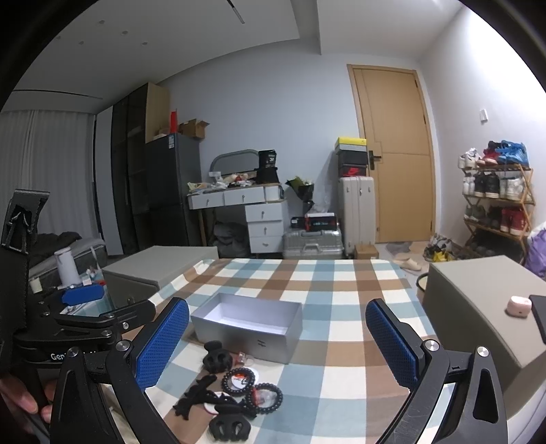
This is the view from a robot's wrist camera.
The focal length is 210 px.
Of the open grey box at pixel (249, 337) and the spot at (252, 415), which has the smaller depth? spot at (252, 415)
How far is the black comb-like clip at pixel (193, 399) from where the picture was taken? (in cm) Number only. 19.8
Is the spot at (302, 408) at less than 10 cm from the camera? no
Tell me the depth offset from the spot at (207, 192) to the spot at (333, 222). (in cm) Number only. -43.1
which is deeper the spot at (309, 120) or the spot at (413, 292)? spot at (309, 120)
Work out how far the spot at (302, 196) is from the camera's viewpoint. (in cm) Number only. 206.5
